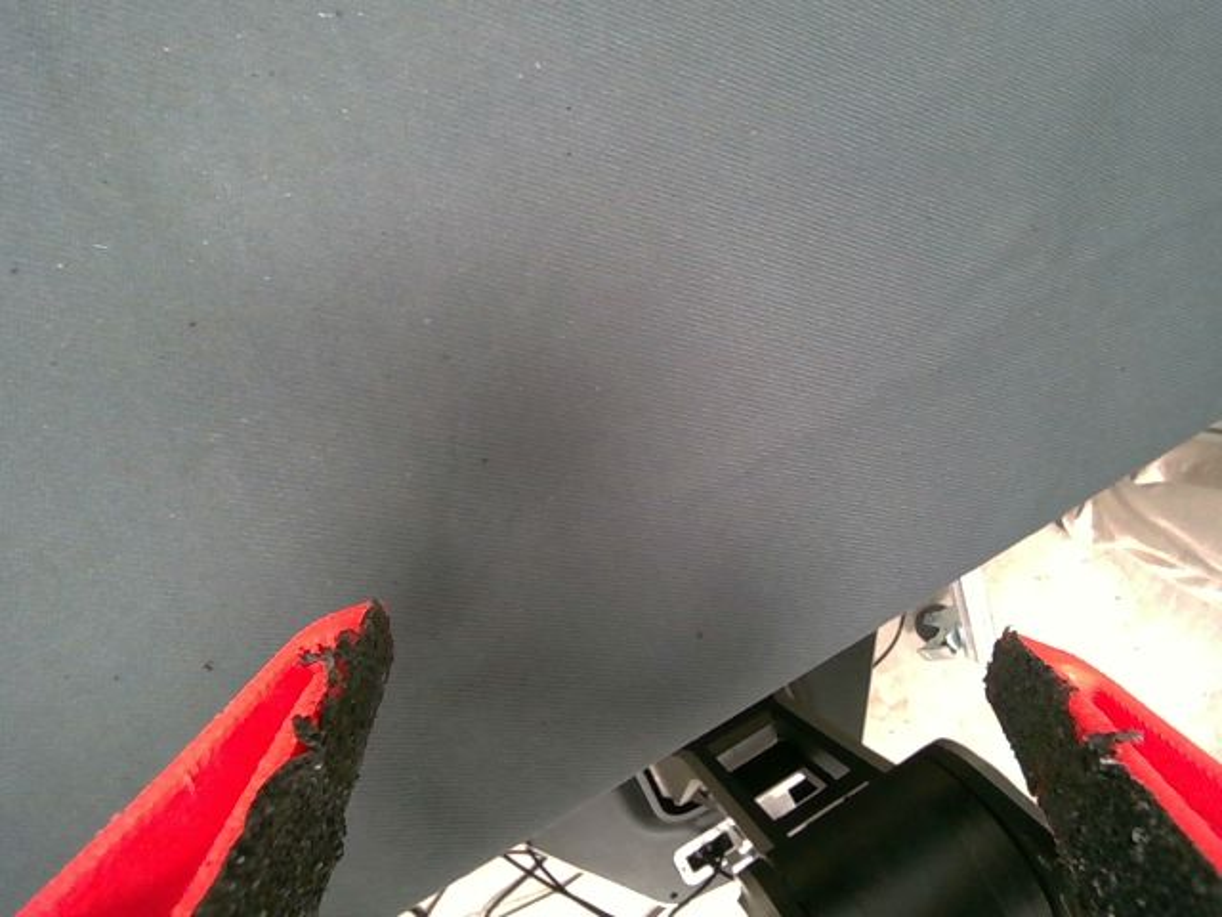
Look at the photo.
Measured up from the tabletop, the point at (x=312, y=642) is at 3.0in.
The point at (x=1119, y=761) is 4.6in above the tabletop.
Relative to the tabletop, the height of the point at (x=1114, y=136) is 0.0in.
